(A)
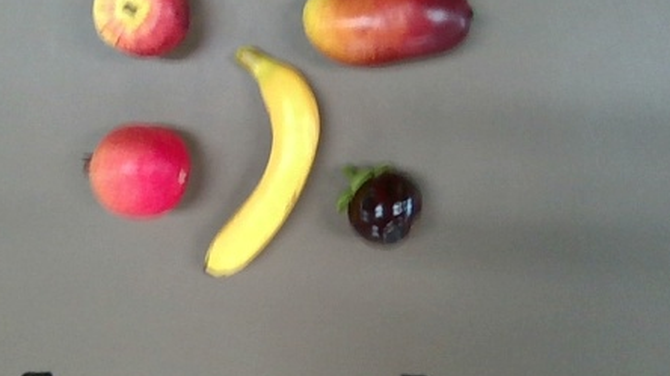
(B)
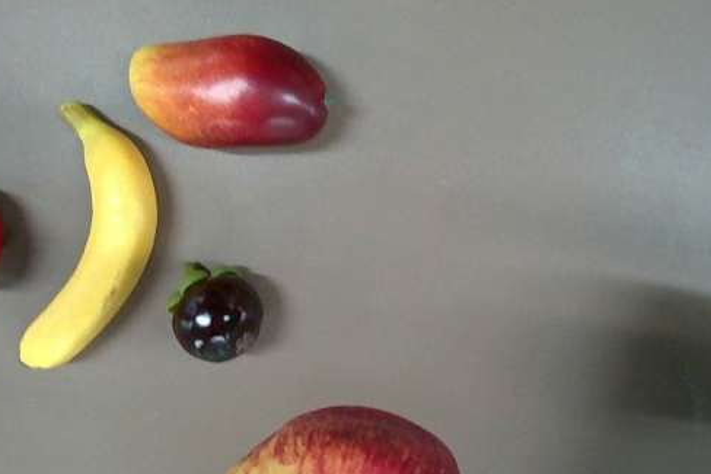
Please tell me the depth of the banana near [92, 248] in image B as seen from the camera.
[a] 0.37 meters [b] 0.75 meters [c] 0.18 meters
a

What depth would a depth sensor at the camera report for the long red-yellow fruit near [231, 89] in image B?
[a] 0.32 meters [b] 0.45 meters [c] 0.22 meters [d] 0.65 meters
a

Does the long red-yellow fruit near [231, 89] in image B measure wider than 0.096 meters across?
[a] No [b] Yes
a

